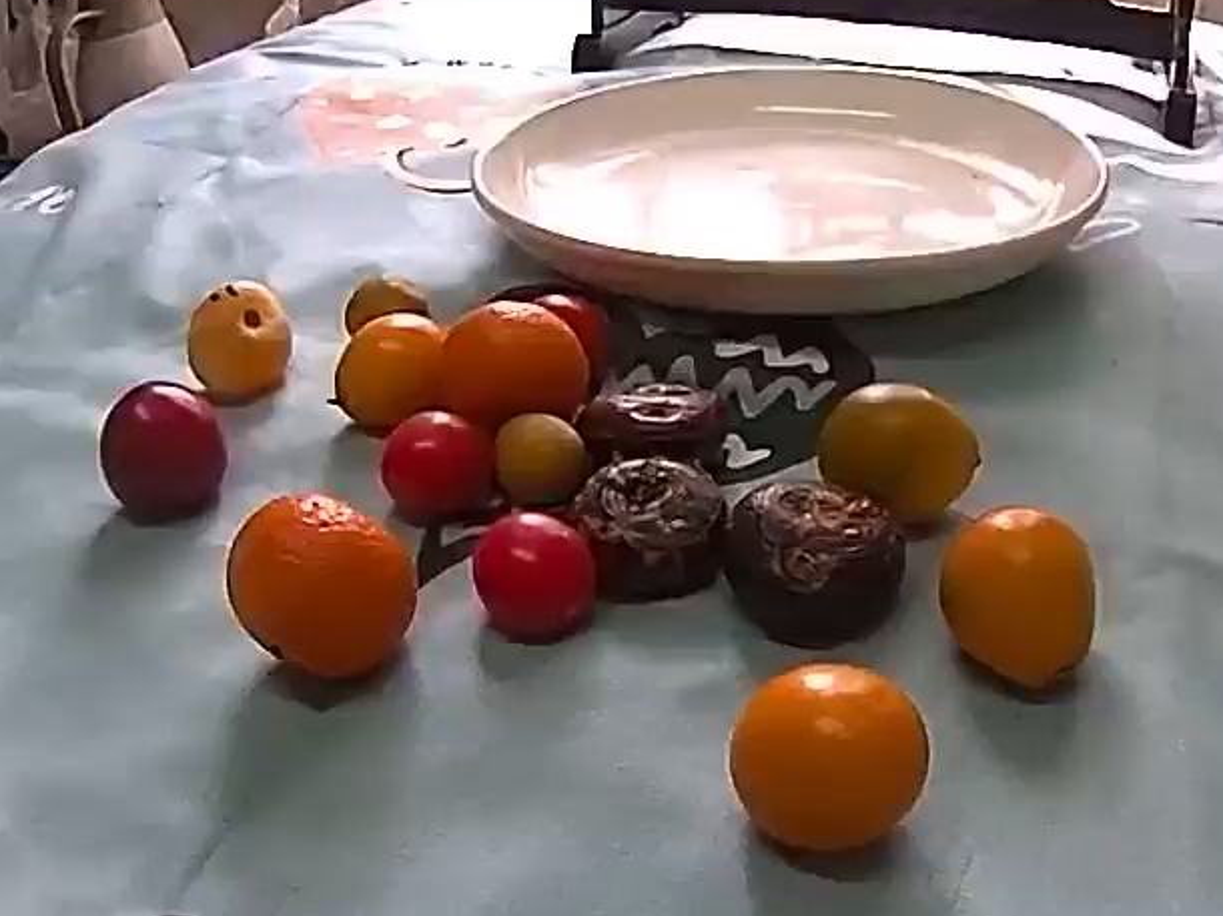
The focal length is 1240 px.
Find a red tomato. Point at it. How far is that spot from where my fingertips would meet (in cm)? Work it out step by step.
Where the fingertips would meet: at (764, 911), depth ≈ 12.9 cm
Red tomato: at (528, 572), depth ≈ 28.9 cm
Ahead = object depth - fingertip depth = 28.9 - 12.9 = 16.0 cm
Right of the fingertips ≈ -5.5 cm
Down from the fingertips ≈ -3.6 cm
Distance = √(ahead² + right² + down²) = √(16.0² + (-5.5)² + (-3.6)²) = 17.3 cm
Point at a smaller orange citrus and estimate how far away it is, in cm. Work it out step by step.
Pixel: (506, 353)
Opposite edges: (439, 376), (585, 347)
Span in pixels = √((585 - 439)² + (376 - 347)²) = 149 px
True span ≈ 4.3 cm
Distance from the camera = focal length · true span / span in pixels = 1240 · 4.3 / 149 = 35.8 cm
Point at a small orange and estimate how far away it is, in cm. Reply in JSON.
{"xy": [317, 580], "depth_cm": 26.5}
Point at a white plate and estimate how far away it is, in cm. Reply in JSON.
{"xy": [728, 191], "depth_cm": 51.1}
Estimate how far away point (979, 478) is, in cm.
35.0
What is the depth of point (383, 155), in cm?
55.8
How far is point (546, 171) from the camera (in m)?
0.515
